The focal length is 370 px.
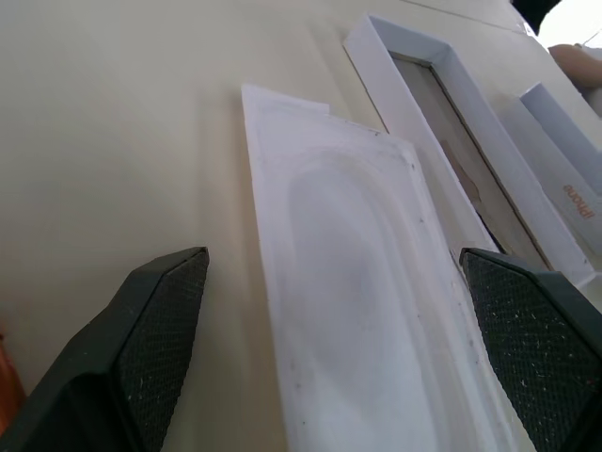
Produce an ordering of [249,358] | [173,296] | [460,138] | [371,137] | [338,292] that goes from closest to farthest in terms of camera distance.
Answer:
[173,296]
[249,358]
[338,292]
[371,137]
[460,138]

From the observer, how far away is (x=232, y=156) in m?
0.13

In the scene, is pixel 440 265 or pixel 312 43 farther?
pixel 312 43

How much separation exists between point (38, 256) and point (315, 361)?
2.94 inches

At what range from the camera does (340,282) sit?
12.4cm

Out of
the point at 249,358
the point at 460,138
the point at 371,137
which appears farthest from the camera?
the point at 460,138

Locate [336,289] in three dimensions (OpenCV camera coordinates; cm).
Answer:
(1.2, 2.0, 12.2)

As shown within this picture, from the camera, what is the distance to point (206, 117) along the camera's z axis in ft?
0.43

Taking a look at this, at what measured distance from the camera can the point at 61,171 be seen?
9.7 cm

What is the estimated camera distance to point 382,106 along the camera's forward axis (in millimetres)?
200

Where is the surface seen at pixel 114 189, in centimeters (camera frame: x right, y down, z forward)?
(-5.2, -1.1, 10.3)

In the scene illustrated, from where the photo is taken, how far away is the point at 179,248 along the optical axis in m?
0.10

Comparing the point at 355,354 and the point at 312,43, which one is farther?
the point at 312,43

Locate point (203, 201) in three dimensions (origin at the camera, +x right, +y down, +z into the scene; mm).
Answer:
(-30, -9, 115)

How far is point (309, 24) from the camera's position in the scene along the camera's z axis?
8.24 inches

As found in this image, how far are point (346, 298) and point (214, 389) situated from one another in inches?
2.01

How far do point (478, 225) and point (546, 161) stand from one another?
192 millimetres

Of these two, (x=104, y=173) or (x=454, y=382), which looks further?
(x=454, y=382)

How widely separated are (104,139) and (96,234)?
0.03 m

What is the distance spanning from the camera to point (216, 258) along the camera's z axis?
0.353 feet

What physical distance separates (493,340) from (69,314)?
0.318 feet

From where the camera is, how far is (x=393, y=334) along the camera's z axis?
12.6 cm

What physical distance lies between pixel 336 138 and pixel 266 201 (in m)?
0.05
